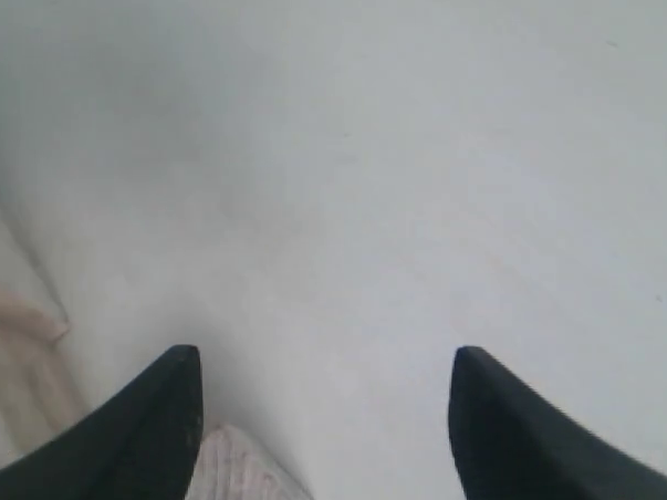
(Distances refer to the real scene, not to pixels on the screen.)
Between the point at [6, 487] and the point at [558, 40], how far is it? Estimated: 28.6 cm.
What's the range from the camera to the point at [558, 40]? I'd say 27.0 cm.
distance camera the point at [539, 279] Estimated at 22.4 cm.
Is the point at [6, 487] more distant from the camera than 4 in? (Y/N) N
